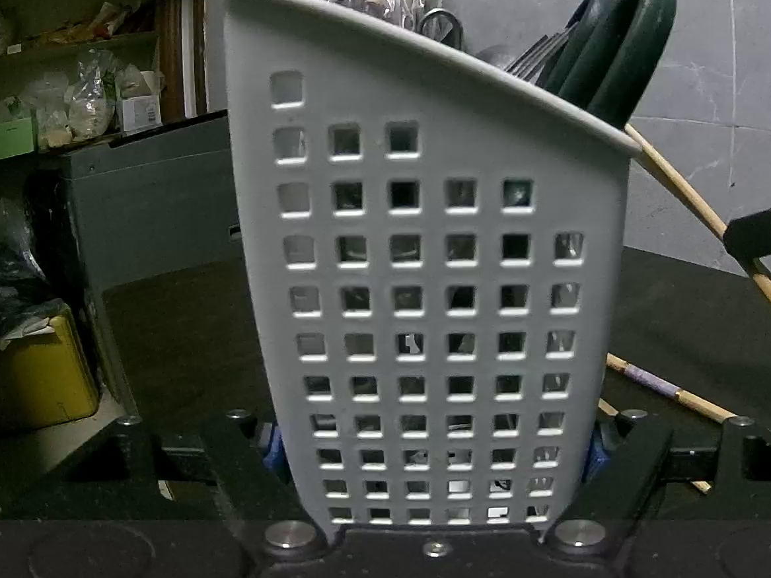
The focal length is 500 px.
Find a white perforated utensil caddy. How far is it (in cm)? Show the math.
Location: (431, 279)
Edge pixels: (245, 255), (622, 240)
Size in the image = √((622 − 245)² + (255 − 240)²) = 377 px
Physical size ≈ 6.7 cm
Depth = focal length × physical size ÷ size in the image = 500 × 6.7 ÷ 377 = 8.9 cm
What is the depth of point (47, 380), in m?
1.156
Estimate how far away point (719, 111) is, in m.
0.401
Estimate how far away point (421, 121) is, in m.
0.076
